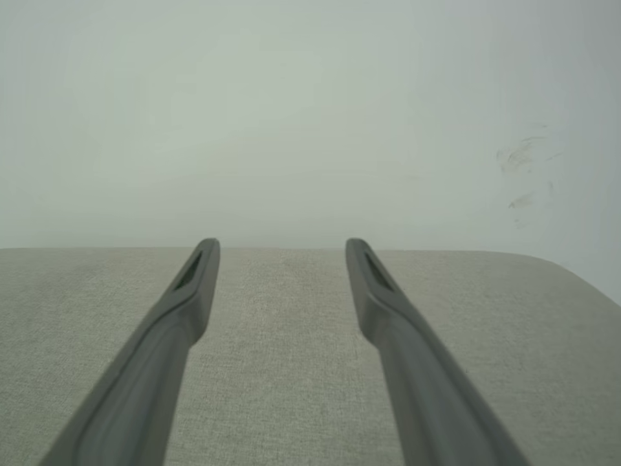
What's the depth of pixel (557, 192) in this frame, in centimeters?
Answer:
The depth is 65.5cm.
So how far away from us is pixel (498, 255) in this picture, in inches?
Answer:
Somewhere near 20.4in.
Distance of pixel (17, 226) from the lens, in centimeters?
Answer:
That's 74.4cm.
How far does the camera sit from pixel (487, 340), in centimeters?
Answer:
The depth is 32.0cm.
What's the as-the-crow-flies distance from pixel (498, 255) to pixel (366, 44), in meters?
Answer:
Somewhere around 0.420m.
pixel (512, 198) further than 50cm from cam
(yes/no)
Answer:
yes
